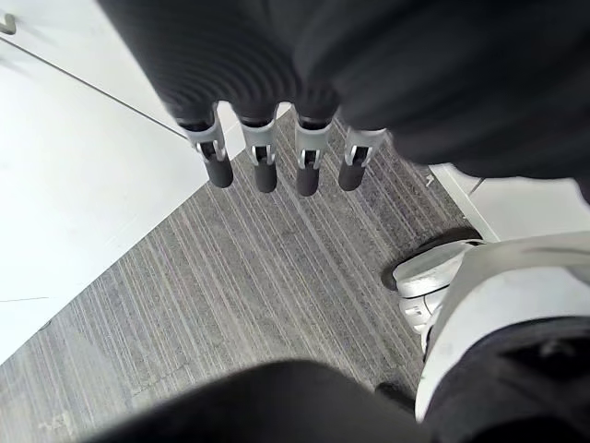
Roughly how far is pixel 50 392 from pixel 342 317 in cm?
121.4

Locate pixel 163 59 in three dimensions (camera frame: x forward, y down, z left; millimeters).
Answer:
(70, -43, 35)

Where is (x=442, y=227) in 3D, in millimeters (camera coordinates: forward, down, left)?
(623, -5, -310)

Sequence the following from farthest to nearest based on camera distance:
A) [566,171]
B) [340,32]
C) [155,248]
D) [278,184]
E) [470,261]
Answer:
[155,248], [278,184], [470,261], [566,171], [340,32]

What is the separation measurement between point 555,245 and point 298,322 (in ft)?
2.107

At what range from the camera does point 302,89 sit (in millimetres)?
79

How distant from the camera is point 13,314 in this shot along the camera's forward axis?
37.99 inches

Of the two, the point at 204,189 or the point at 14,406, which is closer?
the point at 204,189

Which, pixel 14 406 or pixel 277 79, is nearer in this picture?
pixel 277 79

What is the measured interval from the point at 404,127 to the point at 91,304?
1.269 m

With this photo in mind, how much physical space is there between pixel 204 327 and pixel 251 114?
85.3 centimetres

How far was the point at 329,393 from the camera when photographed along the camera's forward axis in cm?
7.2

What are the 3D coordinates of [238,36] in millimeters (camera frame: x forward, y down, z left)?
(63, -43, 15)

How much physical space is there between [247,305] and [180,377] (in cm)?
32.6

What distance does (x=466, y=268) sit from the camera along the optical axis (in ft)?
0.662

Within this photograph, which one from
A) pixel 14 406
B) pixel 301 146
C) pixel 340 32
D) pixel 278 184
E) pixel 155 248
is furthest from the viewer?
pixel 14 406

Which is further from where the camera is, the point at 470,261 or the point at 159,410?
the point at 470,261

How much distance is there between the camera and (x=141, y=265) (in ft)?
3.106

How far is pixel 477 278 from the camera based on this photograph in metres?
0.173

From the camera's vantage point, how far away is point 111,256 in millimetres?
961

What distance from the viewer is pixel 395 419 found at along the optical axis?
7.3 cm

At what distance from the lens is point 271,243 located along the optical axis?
778mm

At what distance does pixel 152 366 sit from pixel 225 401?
1.034 meters
